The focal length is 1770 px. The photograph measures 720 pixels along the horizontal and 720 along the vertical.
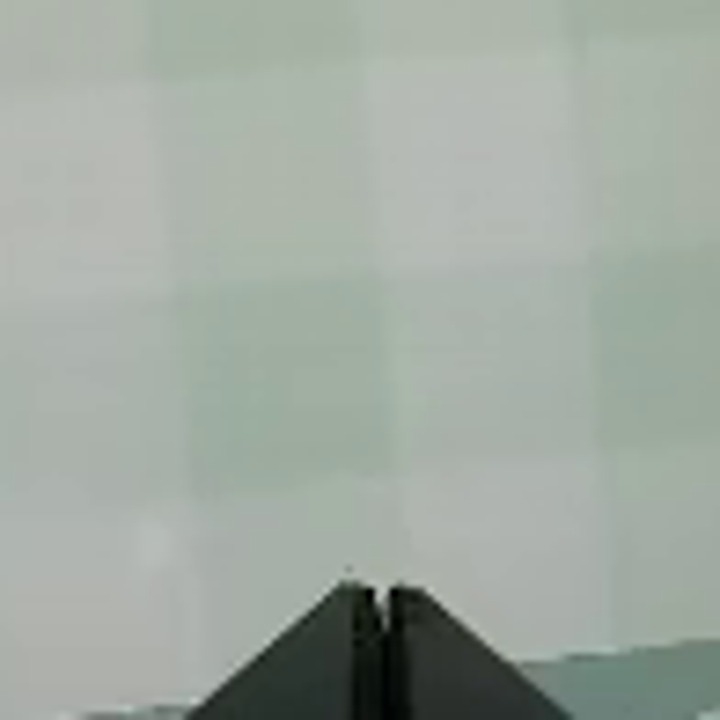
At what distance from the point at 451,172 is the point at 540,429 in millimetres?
52

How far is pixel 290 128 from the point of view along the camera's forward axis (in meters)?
0.33

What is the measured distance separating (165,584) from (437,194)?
8.9cm

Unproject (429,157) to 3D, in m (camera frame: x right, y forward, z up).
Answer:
(0.013, 0.328, 0.038)

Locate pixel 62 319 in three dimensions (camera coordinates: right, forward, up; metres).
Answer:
(-0.055, 0.326, 0.007)

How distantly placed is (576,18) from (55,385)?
0.12 m

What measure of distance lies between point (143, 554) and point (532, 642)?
0.251 ft

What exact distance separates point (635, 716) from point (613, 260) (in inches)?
3.50

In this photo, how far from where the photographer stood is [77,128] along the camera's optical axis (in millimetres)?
323

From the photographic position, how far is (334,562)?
0.34 meters

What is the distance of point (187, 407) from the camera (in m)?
0.33

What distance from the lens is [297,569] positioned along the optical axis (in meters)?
0.33

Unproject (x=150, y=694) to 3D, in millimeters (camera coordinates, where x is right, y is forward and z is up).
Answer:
(-40, 335, -63)

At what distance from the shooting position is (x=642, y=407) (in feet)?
1.10

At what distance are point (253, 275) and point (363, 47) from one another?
0.05 meters

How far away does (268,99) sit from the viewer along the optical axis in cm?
32.5

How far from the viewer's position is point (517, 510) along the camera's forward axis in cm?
33.6

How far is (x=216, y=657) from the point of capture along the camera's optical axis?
1.099ft
